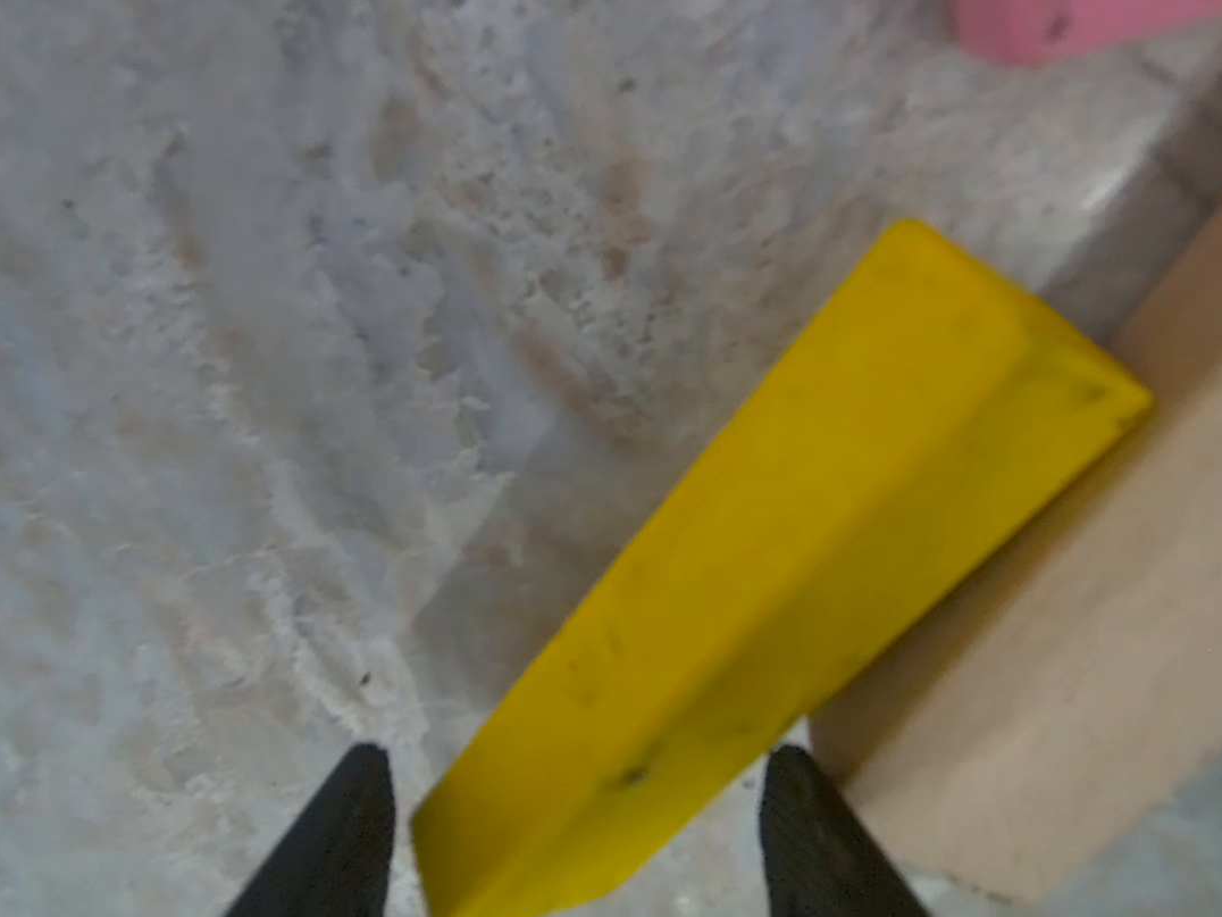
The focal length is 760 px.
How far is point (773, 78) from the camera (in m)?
0.08
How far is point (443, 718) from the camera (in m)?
0.12
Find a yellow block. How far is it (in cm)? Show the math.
Position in the image: (576, 795)
Opposite edges: (654, 514), (825, 699)
Apparent size = √((825 - 654)² + (699 - 514)²) = 252 px
Physical size ≈ 2.7 cm
Depth = focal length × physical size / apparent size = 760 × 2.7 / 252 = 8.1 cm
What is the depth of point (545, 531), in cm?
10.3
